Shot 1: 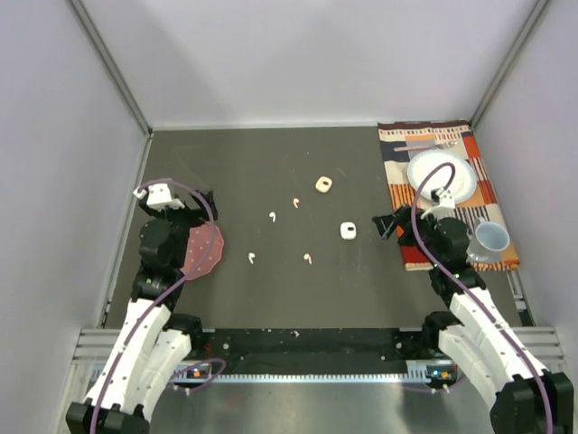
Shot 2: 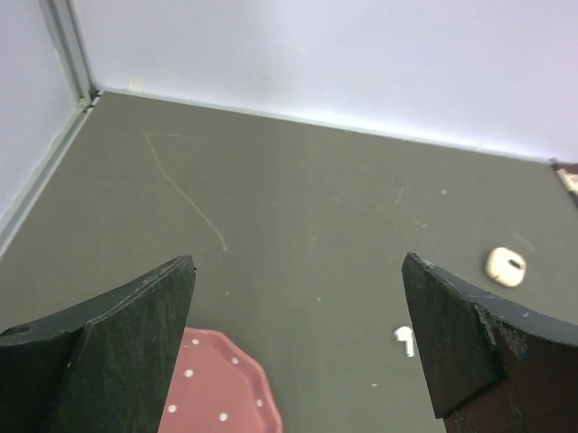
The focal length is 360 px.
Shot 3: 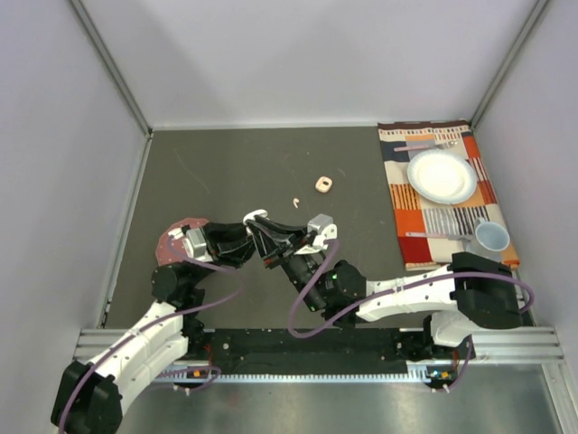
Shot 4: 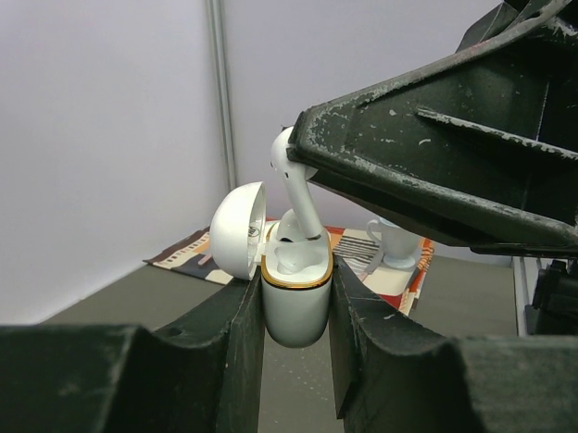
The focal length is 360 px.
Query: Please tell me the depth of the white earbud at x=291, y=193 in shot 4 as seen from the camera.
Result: 10.0 cm
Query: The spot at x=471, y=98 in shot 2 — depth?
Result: 60.5 cm
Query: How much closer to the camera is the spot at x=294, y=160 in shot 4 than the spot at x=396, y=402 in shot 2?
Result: 26.3 cm
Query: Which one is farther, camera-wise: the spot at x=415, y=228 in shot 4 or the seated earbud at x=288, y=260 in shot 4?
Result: the spot at x=415, y=228 in shot 4
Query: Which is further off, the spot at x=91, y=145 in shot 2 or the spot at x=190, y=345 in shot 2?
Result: the spot at x=91, y=145 in shot 2
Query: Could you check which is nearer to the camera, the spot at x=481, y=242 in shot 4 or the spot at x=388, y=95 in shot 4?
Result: the spot at x=388, y=95 in shot 4
